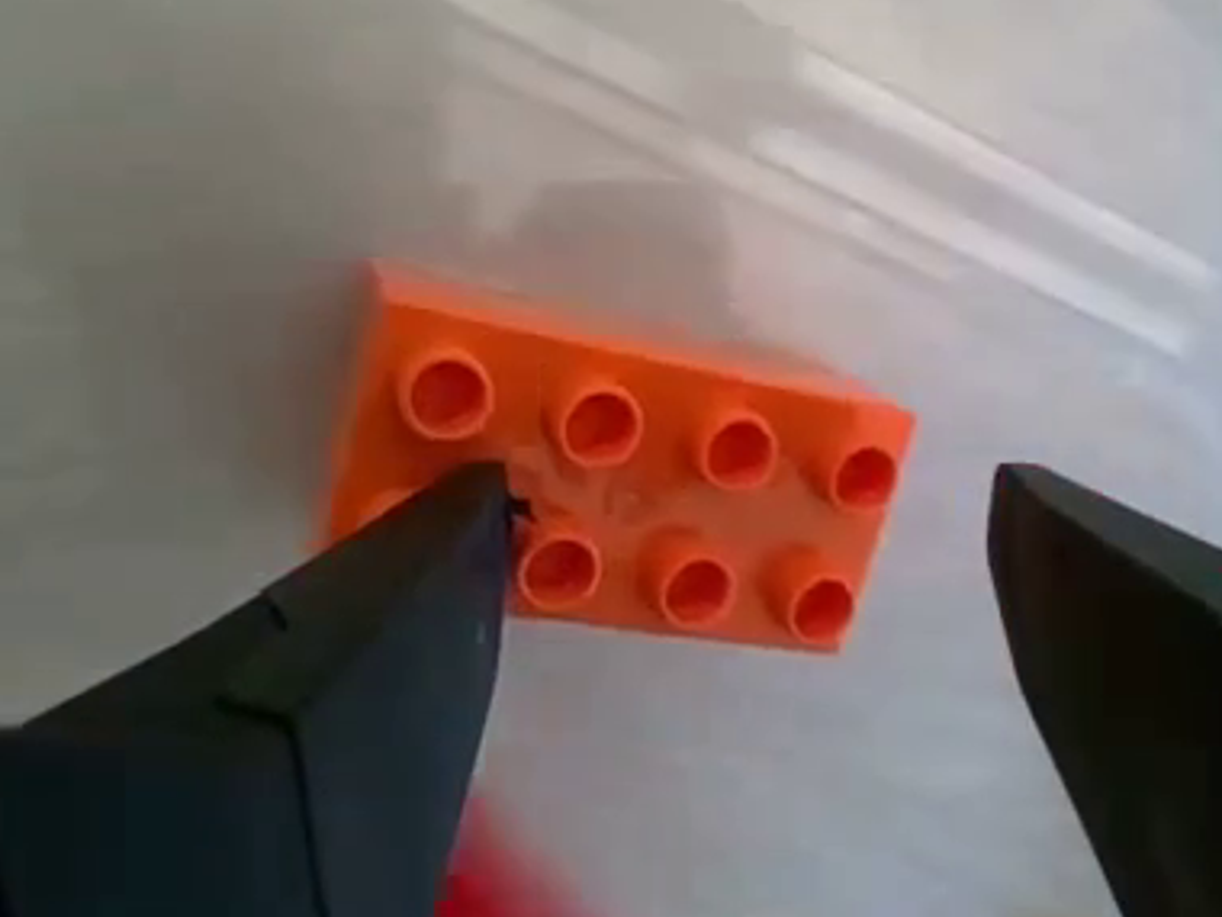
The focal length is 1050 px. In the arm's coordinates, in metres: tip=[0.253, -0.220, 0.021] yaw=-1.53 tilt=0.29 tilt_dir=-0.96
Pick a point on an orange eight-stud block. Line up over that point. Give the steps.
Orange eight-stud block: pixel (676, 464)
Going straight down, the gripper lands at: (726, 513)
Gap right in the picture ~ -0.005 m
Gap up in the picture ~ 0.005 m
Picture right, in the arm's axes = (cos(yaw), sin(yaw)) = (cos(-1.53), sin(-1.53)) = (0.041, -0.999)
Picture up, in the arm's axes = (-sin(yaw), cos(yaw)) = (0.999, 0.041)
Move = gap right * picture right + gap up * picture up = -0.005 * (0.041, -0.999) + 0.005 * (0.999, 0.041) = (0.005, 0.005) m
Goal = tip + move = (0.253, -0.220) + (0.005, 0.005) = (0.258, -0.215) m
Length of the move = sqrt(0.005**2 + 0.005**2) = 0.007 m
Already lined up (within 0.02 m)? 0.007 < 0.02, so yes
